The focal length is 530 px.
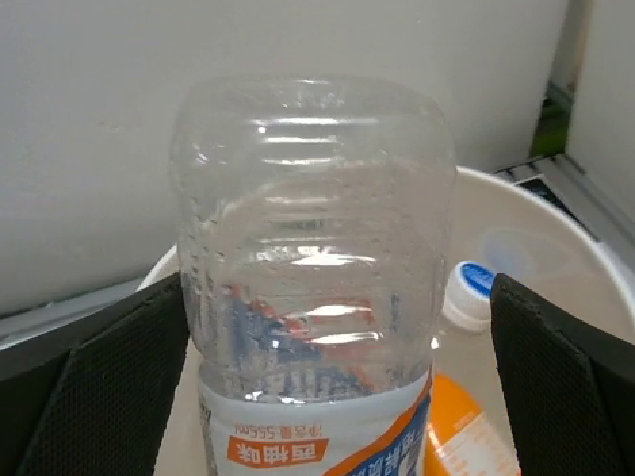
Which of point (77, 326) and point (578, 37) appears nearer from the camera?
point (77, 326)

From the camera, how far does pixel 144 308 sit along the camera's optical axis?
121 millimetres

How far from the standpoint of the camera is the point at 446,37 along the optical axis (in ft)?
1.67

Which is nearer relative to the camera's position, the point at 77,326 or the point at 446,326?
the point at 77,326

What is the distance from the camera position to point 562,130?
0.61m

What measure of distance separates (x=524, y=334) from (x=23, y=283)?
61.1 centimetres

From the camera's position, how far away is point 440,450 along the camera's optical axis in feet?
0.67

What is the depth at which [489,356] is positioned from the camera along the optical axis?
0.846 feet

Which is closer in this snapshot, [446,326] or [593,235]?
[446,326]

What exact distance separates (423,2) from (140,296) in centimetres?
43.9

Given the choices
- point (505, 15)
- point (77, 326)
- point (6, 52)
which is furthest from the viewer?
point (505, 15)

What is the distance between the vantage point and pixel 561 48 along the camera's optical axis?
0.55 meters

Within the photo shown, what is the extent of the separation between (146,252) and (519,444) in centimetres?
55.1

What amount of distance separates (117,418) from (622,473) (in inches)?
3.55

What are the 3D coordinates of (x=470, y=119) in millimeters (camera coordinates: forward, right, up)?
(595, 176, 137)

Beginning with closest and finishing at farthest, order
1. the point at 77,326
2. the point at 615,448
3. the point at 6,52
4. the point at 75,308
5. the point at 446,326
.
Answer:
the point at 615,448 < the point at 77,326 < the point at 446,326 < the point at 6,52 < the point at 75,308

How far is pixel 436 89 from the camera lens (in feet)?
1.81

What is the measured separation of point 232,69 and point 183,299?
1.240 feet

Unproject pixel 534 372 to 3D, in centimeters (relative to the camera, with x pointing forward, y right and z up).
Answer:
(10.7, 4.5, -2.8)

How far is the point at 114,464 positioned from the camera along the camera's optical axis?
0.353 feet

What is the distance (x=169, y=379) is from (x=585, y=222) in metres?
0.51

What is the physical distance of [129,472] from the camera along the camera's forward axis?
0.11 m

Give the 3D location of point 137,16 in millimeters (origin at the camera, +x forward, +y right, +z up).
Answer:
(427, -142, 175)
